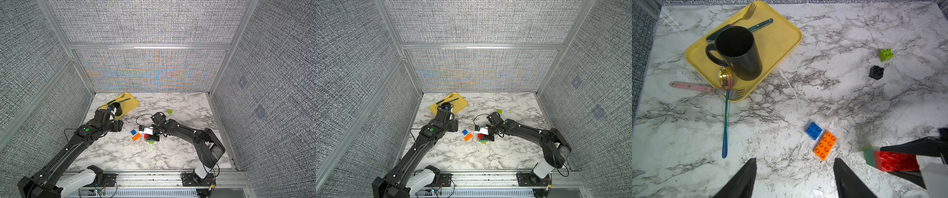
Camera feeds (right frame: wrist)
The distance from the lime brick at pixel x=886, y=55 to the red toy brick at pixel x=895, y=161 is 31.3cm.
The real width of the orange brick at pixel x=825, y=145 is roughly 3.3cm.
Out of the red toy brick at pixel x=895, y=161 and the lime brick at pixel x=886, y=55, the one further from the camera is the lime brick.
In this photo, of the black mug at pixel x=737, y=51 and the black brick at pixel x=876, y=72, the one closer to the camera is the black mug.
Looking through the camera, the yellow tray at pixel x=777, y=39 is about 35.1cm away.
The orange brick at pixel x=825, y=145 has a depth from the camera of 27.5cm.
